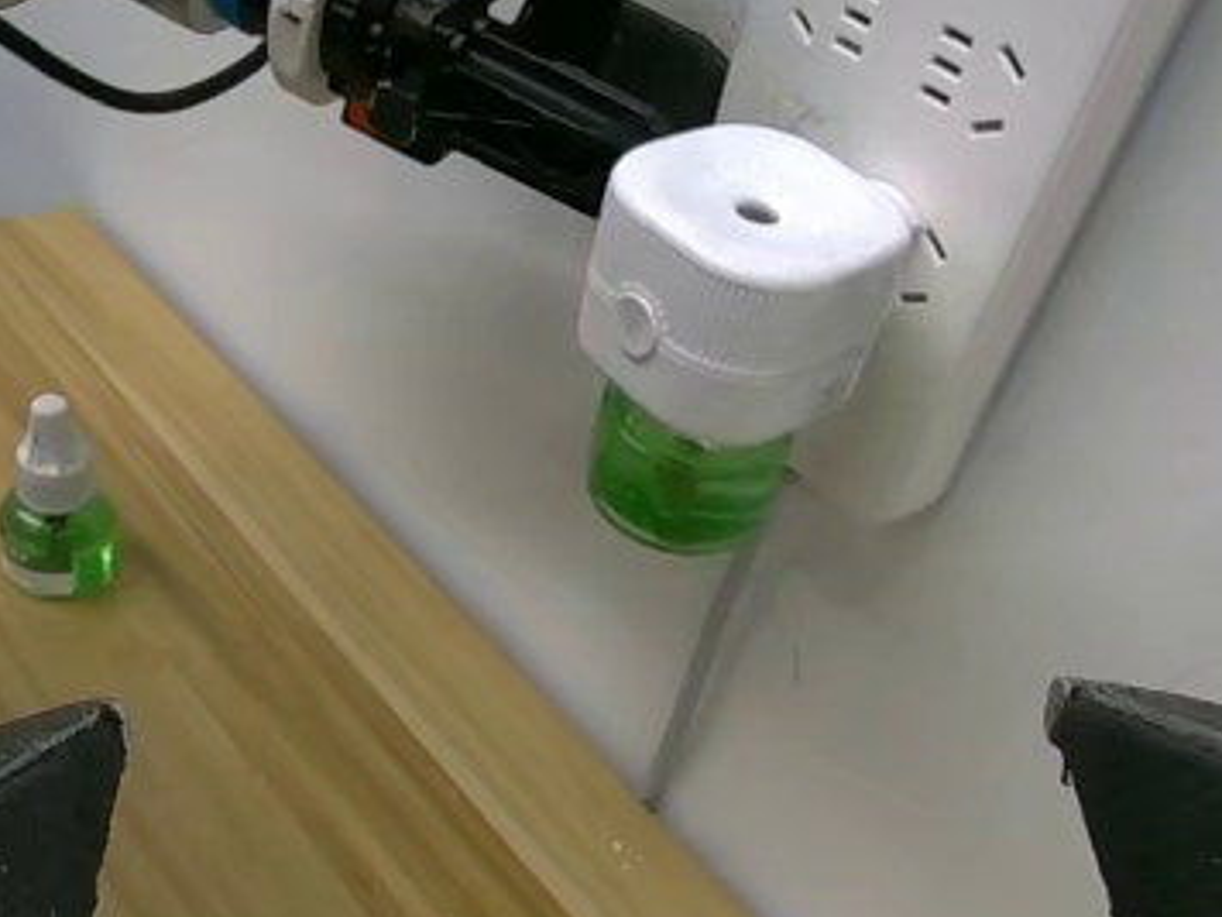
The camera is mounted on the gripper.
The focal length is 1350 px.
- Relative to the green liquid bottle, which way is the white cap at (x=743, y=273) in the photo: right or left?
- right
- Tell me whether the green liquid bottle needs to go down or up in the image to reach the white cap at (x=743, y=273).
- up
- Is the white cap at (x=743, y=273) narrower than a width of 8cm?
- yes
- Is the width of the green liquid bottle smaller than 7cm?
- yes
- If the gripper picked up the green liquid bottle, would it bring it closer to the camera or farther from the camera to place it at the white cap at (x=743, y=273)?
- closer
